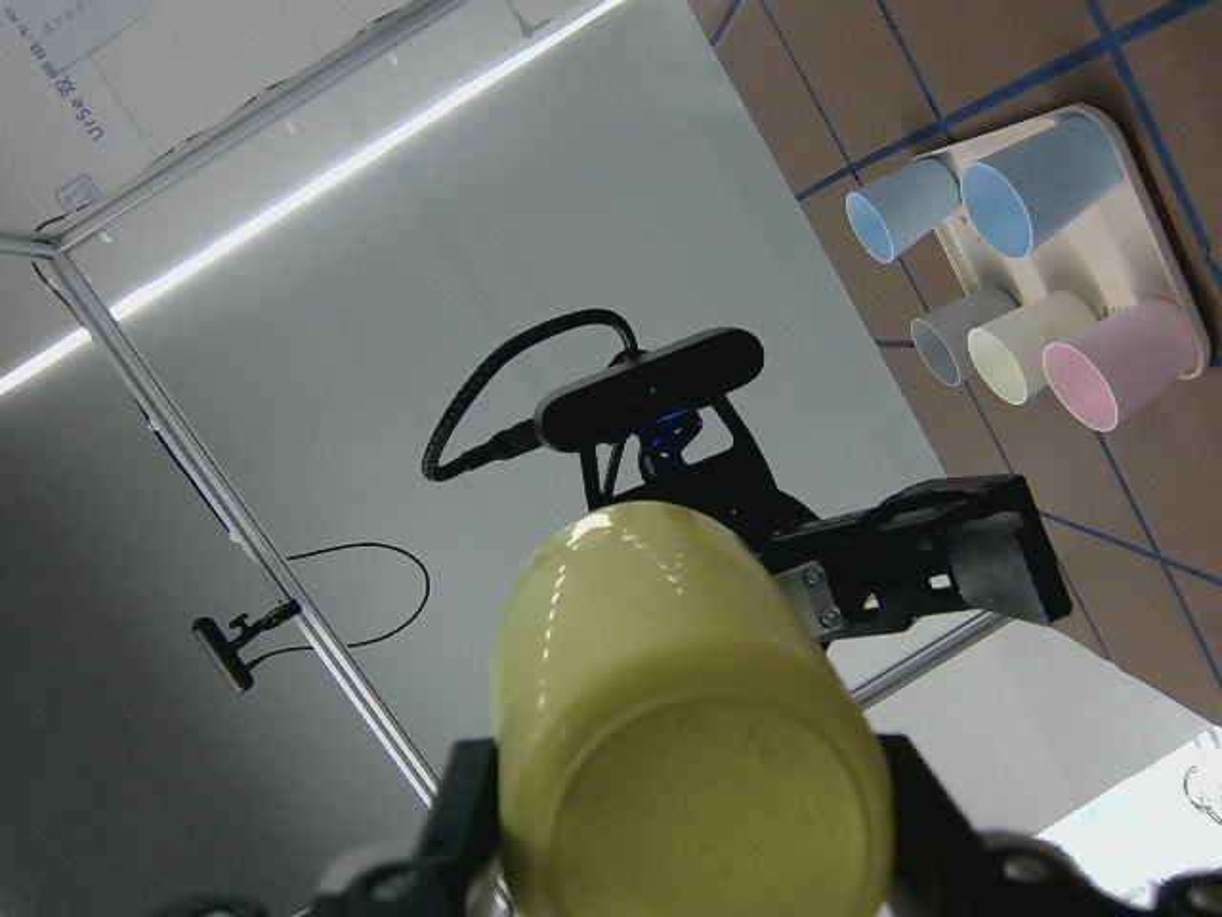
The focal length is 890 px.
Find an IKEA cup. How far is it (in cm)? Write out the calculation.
Location: (898, 209)
Opposite edges: (889, 173), (919, 235)
Span in pixels = √((919 - 889)² + (235 - 173)²) = 69 px
Physical span ≈ 6.4 cm
Depth = focal length × physical span / span in pixels = 890 × 6.4 / 69 = 82.6 cm
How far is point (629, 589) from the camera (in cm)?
14.9
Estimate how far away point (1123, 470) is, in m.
0.846
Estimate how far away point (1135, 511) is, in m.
0.870
